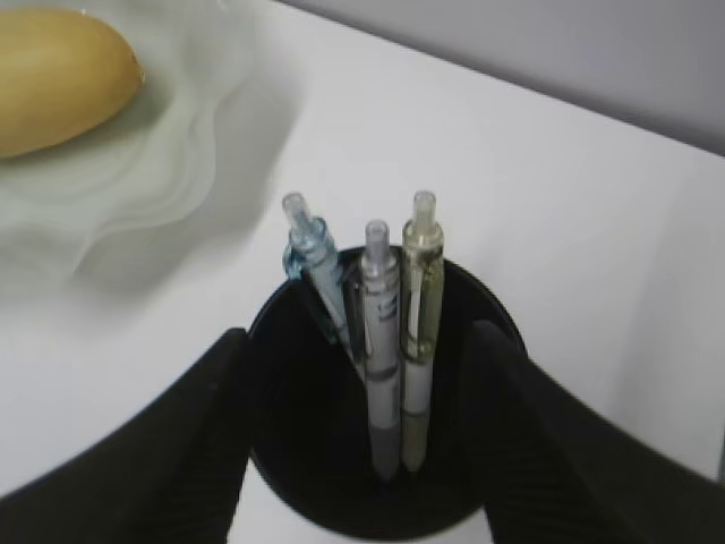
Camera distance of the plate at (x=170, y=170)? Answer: approx. 10.9 inches
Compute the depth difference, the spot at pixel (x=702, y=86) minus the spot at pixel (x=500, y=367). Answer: approx. 6.0 inches
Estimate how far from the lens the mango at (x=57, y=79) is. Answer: approx. 9.8 inches
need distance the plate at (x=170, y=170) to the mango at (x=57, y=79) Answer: approx. 2.4 inches
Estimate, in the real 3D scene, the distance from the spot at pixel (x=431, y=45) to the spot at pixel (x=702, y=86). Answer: approx. 5.1 inches
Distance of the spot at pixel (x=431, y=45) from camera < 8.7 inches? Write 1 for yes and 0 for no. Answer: 0
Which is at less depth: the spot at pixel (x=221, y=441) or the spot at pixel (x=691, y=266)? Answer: the spot at pixel (x=221, y=441)
